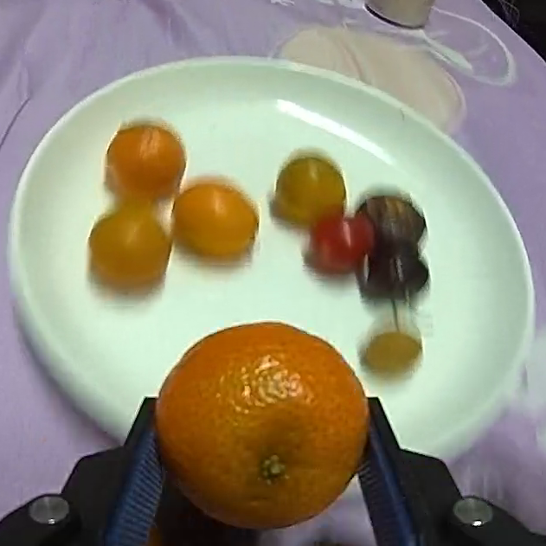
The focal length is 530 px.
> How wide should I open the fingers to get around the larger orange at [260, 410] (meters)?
0.043
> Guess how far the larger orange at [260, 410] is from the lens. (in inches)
3.8
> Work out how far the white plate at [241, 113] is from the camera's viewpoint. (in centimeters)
31.7
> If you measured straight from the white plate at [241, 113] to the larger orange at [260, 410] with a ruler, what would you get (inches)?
9.9
